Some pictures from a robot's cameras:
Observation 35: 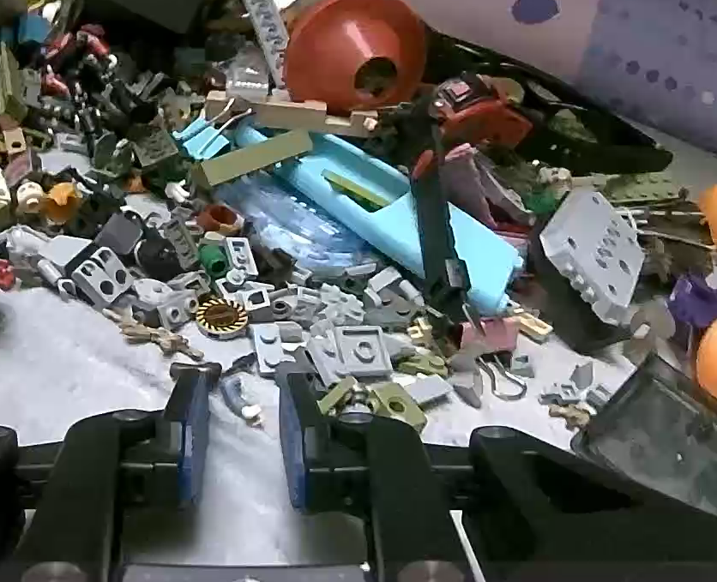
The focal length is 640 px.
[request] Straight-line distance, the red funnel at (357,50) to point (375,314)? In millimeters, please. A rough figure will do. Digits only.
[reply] 121
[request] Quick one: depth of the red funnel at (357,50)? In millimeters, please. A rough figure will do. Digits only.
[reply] 268
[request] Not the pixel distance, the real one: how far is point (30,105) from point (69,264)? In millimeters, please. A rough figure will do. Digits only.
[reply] 127
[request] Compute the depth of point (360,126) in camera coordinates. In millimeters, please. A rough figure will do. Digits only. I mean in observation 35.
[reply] 286
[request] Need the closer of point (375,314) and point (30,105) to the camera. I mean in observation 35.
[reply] point (375,314)
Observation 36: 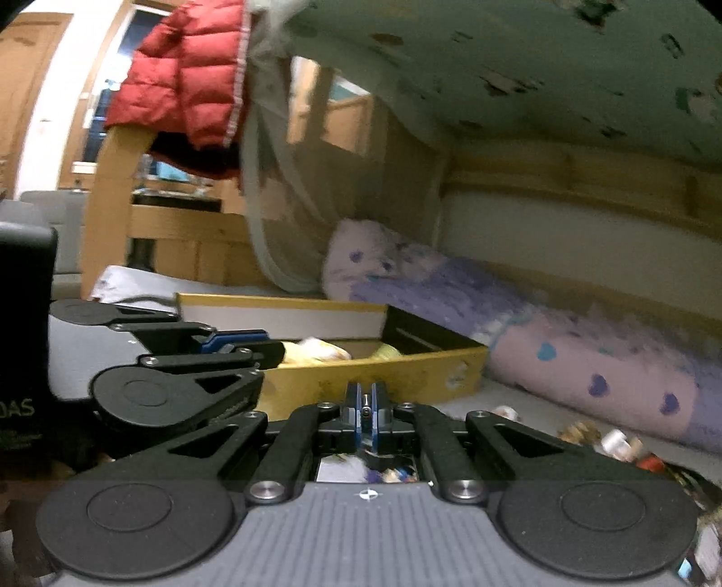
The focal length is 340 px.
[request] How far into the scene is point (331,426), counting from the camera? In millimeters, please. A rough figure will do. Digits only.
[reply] 95
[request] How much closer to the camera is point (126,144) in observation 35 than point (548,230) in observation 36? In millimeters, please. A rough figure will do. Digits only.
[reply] 1115
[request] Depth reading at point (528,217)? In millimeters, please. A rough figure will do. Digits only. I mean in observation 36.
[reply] 1416
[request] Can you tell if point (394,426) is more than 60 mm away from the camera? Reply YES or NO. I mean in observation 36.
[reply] YES.
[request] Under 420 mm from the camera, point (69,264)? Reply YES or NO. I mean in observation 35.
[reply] YES.
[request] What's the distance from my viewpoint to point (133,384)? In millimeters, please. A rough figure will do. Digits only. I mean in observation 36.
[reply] 105
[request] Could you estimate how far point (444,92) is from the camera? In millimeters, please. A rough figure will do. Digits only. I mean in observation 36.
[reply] 1080
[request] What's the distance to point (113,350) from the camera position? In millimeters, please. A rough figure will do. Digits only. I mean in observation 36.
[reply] 121
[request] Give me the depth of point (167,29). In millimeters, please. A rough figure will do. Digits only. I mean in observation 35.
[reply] 289
